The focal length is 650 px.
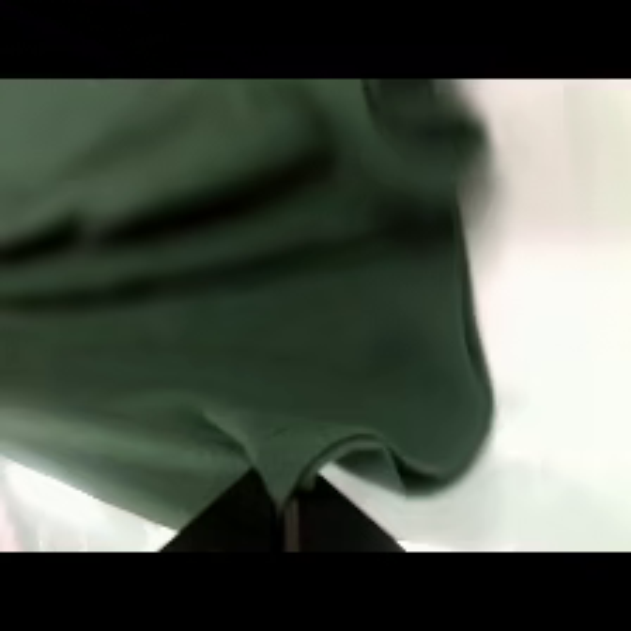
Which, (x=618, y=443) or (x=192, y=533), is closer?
(x=192, y=533)

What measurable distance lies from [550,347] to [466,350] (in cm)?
2.7

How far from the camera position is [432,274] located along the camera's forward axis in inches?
8.38

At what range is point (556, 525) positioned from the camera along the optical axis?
21.8 cm

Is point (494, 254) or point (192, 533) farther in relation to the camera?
point (494, 254)

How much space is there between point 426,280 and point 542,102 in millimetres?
63

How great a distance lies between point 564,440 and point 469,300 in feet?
0.177

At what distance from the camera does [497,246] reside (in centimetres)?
19.8

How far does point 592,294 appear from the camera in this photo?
18.5 cm

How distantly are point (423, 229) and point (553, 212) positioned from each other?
0.130ft

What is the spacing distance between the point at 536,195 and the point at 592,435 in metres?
0.075

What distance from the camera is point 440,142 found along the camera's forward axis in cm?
19.6

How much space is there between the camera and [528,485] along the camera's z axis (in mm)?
220

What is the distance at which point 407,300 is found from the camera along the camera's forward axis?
22.0 cm

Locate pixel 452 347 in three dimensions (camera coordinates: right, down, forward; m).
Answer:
(0.060, -0.001, 0.218)

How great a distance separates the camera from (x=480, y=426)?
222 mm

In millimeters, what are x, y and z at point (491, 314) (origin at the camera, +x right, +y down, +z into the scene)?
(70, -12, 207)

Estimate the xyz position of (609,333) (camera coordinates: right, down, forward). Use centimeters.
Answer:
(9.6, -0.5, 18.6)

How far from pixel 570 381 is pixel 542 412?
15mm

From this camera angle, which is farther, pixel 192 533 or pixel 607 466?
pixel 607 466

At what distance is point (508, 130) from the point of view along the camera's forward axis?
7.25 inches
